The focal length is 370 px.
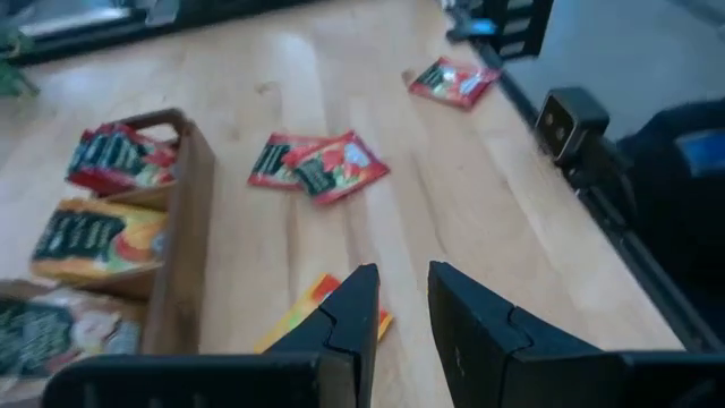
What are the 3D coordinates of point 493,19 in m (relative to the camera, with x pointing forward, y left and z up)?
(0.631, -0.221, 0.325)

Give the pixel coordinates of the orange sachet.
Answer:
[292,321]

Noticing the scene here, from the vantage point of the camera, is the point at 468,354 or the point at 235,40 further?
the point at 235,40

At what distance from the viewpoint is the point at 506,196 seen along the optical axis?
293mm

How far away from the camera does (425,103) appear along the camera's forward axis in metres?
0.380

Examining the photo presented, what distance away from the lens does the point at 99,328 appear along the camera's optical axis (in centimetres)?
22.5

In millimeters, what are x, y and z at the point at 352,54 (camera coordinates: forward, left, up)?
(461, 16, 192)

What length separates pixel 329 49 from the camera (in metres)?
0.478

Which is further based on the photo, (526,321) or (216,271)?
(216,271)

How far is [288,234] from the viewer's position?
0.988 feet

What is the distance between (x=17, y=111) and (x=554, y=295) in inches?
26.54

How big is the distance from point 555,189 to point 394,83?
0.210 meters

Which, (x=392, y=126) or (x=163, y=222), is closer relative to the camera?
(x=163, y=222)

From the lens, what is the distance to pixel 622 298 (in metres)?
0.231

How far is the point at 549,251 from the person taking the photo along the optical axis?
0.848 feet

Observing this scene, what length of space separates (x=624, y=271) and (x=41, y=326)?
0.357 m

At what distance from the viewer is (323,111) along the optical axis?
1.299 feet

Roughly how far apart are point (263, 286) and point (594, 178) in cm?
26.5
